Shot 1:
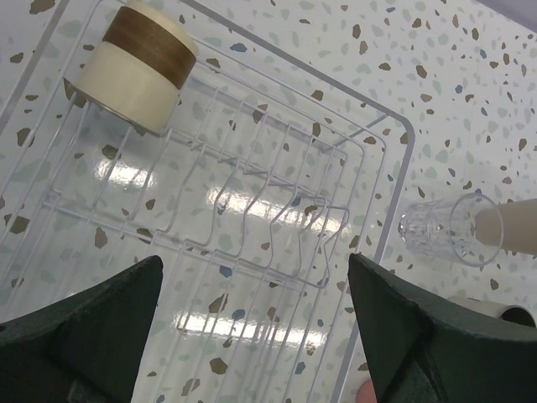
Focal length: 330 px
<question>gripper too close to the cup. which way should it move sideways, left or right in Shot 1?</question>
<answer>left</answer>
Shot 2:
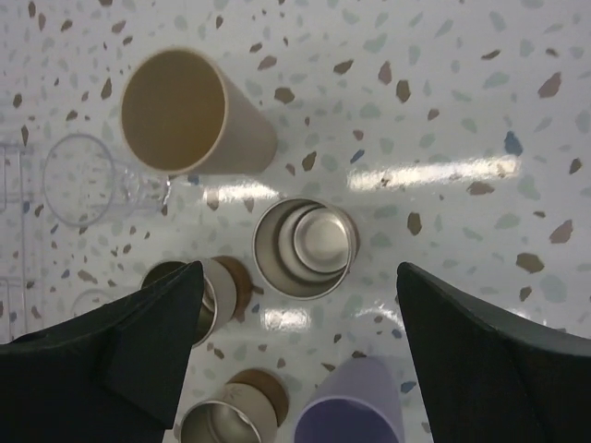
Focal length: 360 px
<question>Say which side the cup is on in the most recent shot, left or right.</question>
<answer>left</answer>
